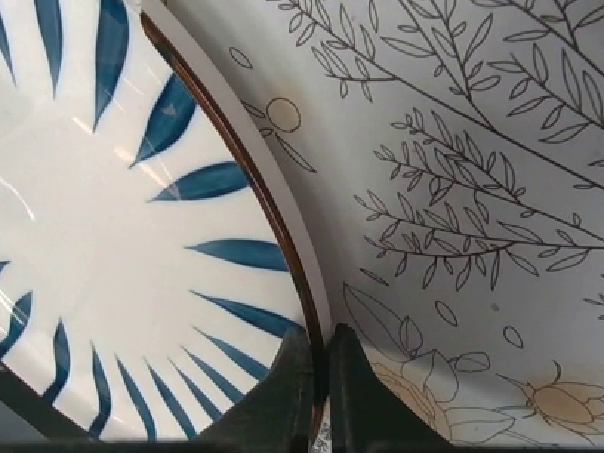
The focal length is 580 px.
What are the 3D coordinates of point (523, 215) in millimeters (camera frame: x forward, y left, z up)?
(108, -42, 2)

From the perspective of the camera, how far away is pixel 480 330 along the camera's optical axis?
0.128 metres

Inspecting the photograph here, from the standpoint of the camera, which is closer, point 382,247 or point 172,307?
point 382,247

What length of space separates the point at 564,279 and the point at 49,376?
219 mm

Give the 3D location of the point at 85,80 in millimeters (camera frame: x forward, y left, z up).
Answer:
(149, 53, 36)

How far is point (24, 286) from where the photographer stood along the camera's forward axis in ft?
0.745

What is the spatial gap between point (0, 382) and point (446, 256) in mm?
316

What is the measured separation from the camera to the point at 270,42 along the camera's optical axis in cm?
11.9

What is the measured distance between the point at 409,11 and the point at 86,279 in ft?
0.479

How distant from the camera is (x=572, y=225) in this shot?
10.4 cm

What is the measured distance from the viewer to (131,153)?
154mm

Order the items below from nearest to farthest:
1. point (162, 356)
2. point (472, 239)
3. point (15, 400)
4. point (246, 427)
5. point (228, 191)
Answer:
point (246, 427)
point (472, 239)
point (228, 191)
point (162, 356)
point (15, 400)

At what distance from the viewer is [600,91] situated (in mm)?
90

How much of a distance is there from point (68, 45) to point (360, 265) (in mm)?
88

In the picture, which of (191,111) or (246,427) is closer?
(246,427)

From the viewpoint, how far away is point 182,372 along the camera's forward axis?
197mm

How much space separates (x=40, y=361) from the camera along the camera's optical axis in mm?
248

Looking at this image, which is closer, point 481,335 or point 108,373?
point 481,335

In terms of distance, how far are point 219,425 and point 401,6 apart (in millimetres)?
75

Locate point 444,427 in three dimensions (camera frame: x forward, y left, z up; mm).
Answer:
(151, -38, -54)

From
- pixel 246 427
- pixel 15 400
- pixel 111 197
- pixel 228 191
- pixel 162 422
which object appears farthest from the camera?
pixel 15 400

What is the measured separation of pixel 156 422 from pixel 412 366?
12.4cm

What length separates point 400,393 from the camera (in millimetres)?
154
